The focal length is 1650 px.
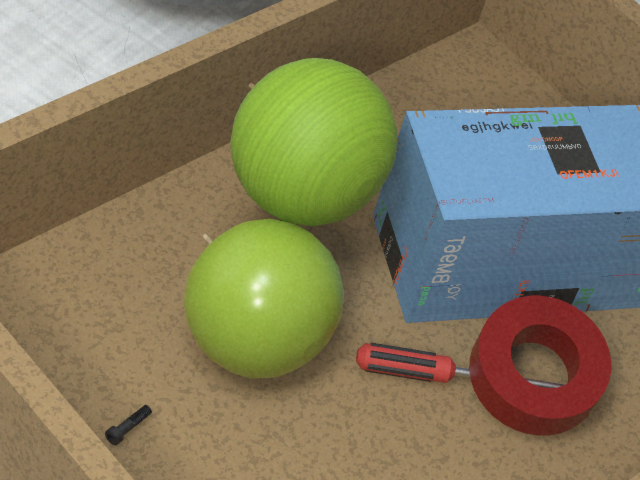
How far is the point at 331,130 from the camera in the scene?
2.266 feet

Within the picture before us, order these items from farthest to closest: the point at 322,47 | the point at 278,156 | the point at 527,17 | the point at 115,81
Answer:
the point at 527,17, the point at 322,47, the point at 115,81, the point at 278,156

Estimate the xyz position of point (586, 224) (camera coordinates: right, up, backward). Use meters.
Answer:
(0.121, 0.007, -0.748)

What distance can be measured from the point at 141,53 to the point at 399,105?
139 mm

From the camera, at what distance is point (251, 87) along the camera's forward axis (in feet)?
2.44

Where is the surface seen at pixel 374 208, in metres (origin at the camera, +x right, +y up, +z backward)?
(0.027, 0.016, -0.823)

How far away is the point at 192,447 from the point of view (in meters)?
0.71

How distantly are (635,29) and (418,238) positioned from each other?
18.1 cm

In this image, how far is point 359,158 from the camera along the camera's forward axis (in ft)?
2.29

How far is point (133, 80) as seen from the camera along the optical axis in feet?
2.45

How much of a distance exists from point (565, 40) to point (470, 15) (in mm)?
61

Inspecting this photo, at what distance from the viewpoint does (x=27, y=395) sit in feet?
2.06

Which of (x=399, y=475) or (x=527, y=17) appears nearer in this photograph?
(x=399, y=475)

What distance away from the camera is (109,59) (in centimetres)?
86.0

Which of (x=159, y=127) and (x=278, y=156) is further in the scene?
(x=159, y=127)

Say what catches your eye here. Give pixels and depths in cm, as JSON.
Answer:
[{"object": "bolt", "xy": [127, 425], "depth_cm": 70.5}]

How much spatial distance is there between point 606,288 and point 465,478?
0.13m

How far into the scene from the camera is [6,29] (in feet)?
2.82
